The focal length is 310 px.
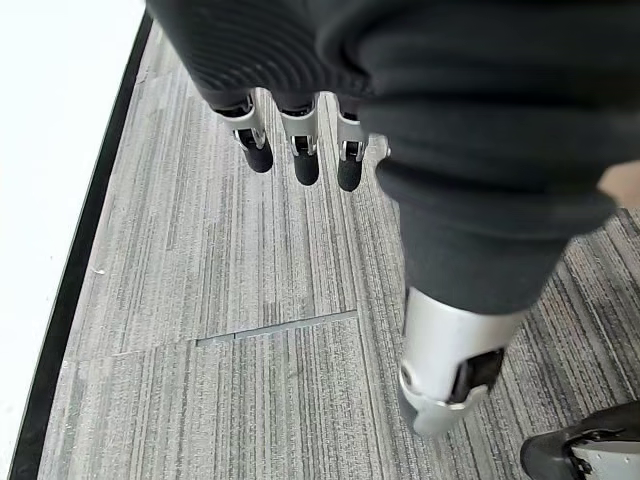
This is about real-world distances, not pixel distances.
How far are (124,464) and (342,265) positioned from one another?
1.632 ft

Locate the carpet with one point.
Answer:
(201,300)

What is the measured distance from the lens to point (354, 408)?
0.447 m

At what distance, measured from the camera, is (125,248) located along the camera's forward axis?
0.758 m

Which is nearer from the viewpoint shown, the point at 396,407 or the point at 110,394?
the point at 396,407

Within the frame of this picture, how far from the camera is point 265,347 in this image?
530 millimetres

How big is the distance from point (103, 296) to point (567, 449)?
0.859 m

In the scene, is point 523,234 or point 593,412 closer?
point 523,234

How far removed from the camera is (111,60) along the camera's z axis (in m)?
1.050

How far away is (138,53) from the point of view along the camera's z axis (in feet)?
3.884

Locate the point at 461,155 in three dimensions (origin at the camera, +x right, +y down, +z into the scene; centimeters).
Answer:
(2.0, -1.6, 4.8)

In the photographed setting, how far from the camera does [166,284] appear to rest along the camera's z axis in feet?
2.178

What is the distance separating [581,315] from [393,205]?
309 millimetres

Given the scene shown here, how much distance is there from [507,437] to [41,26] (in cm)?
137.7

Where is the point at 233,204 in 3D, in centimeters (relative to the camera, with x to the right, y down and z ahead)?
(-21.1, -11.7, 69.7)

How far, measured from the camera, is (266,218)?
2.130 feet

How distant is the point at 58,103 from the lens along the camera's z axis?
0.829m

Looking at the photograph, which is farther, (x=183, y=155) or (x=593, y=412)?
(x=183, y=155)
